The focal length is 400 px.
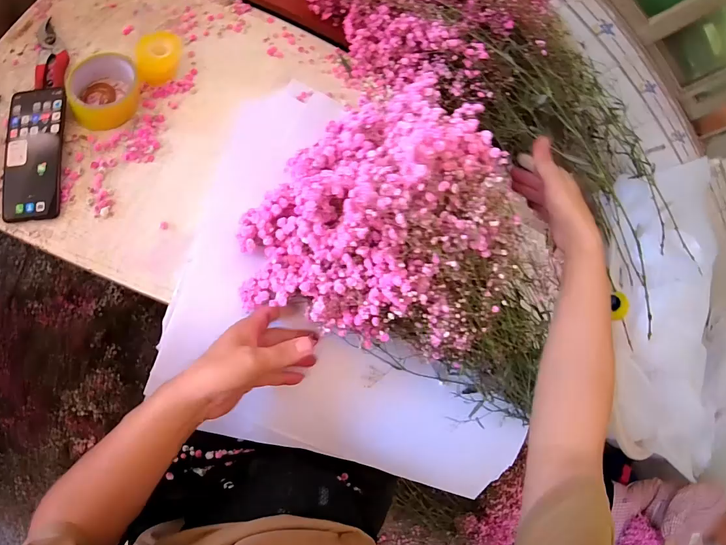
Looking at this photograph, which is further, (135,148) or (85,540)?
(135,148)

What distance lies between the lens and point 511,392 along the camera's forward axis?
54.3 cm

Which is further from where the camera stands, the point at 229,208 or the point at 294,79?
the point at 294,79

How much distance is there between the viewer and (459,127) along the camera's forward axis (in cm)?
37.2

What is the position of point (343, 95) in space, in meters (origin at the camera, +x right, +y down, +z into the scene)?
(-0.023, -0.271, 0.575)

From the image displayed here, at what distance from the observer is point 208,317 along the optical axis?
413 millimetres

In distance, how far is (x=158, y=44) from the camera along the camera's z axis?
40.5 cm

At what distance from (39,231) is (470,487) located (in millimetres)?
757

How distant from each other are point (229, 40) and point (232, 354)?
45.6 cm

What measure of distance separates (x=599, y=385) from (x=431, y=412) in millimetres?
245

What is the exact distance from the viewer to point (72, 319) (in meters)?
0.79

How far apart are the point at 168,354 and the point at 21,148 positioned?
0.30m

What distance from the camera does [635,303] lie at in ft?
2.79

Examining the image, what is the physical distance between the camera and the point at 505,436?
0.58m

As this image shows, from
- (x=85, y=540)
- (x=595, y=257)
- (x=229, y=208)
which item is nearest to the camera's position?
(x=85, y=540)

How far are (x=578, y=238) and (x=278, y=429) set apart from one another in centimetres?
42.8

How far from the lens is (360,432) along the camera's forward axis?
19.98 inches

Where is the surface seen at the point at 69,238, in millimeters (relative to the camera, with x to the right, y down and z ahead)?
(-319, -41, 356)

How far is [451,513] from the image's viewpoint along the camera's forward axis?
3.893 ft

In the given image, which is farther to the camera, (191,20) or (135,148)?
(191,20)

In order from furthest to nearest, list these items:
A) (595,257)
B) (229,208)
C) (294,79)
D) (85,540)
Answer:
(294,79), (229,208), (595,257), (85,540)

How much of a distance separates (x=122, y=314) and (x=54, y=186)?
582 mm

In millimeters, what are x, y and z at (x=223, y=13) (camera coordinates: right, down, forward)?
(-201, -409, 505)
